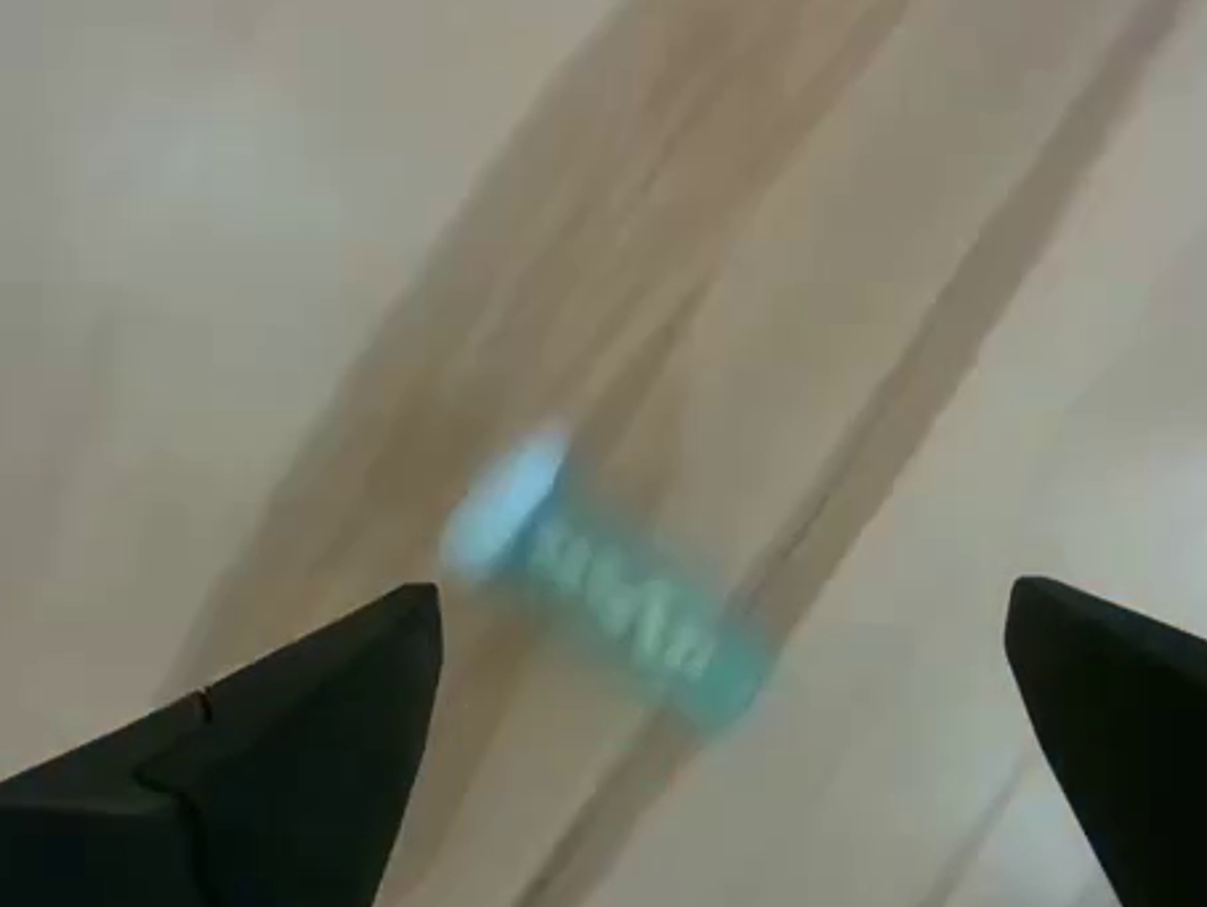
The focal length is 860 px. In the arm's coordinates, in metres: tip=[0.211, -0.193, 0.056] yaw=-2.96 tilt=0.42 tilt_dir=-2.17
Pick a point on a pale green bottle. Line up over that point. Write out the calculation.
Pale green bottle: pixel (604, 581)
Where the gripper would land: (600, 549)
Error right in the image ≈ 0.001 m
Error up in the image ≈ -0.006 m
Image right, in the arm's axes = (cos(yaw), sin(yaw)) = (cos(-2.96), sin(-2.96)) = (-0.984, -0.181)
Image up, in the arm's axes = (-sin(yaw), cos(yaw)) = (0.181, -0.984)
Move = error right × image right + error up × image up = 0.001 × (-0.984, -0.181) + (-0.006) × (0.181, -0.984) = (-0.002, 0.006) m
Target = tip + move = (0.211, -0.193) + (-0.002, 0.006) = (0.209, -0.187) m
Distance to move = √((-0.002)² + 0.006²) = 0.006 m
Lined up before moving (within 0.02 m)? 0.006 < 0.02, so yes
